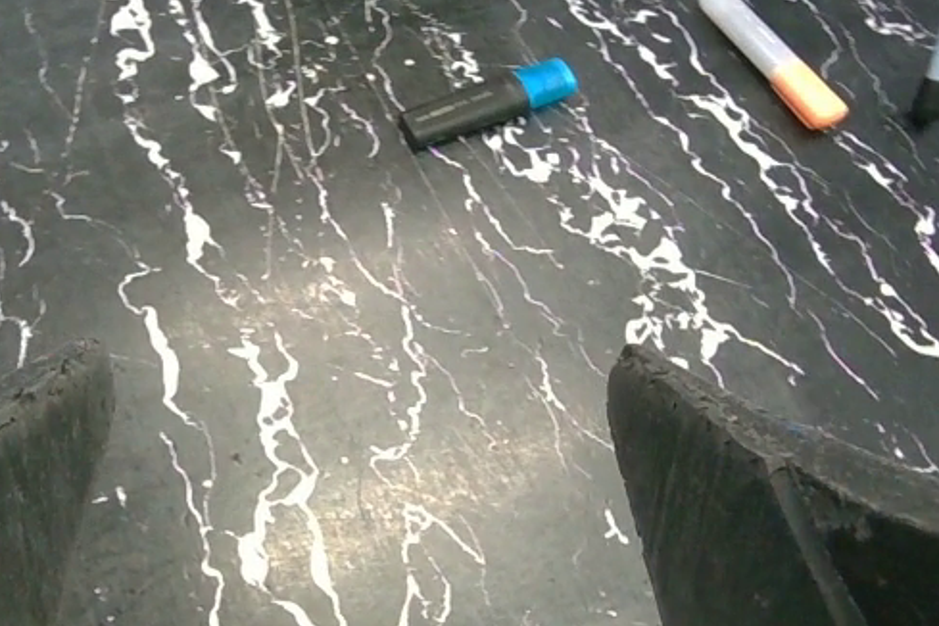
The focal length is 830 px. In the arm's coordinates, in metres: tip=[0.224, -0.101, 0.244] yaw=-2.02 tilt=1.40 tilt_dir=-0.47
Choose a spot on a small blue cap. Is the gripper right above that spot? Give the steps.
Small blue cap: at (546, 77)
Spot straight below the gripper: (305, 571)
Gap right in the image ≈ 0.128 m
Gap up in the image ≈ 0.267 m
Image right, in the arm's axes = (cos(yaw), sin(yaw)) = (cos(-2.02), sin(-2.02)) = (-0.434, -0.901)
Image up, in the arm's axes = (-sin(yaw), cos(yaw)) = (0.901, -0.434)
Move = gap right * image right + gap up * image up = 0.128 * (-0.434, -0.901) + 0.267 * (0.901, -0.434) = (0.185, -0.231) m
Goal = tip + move = (0.224, -0.101) + (0.185, -0.231) = (0.409, -0.332) m
Length of the move = sqrt(0.185^2 + (-0.231)^2) = 0.296 m
Lined up (within 0.02 m)? 0.296 >= 0.02, so no
